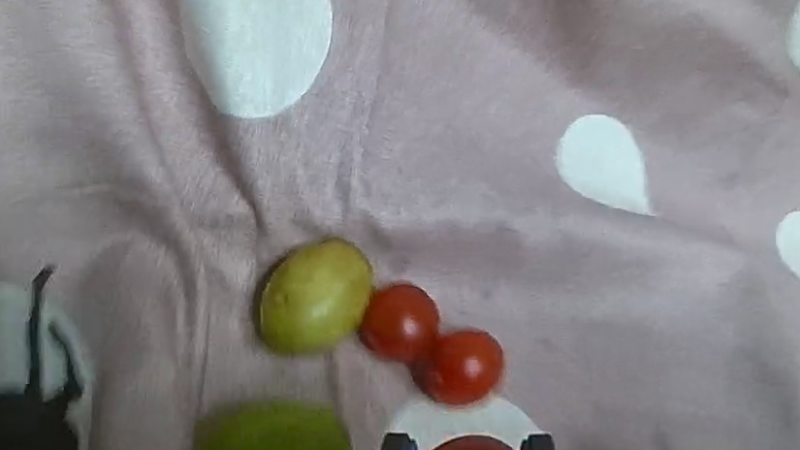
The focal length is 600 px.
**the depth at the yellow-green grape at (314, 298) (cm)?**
18.9

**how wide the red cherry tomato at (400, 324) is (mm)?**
27

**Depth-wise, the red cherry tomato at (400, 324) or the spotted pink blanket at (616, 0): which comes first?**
red cherry tomato

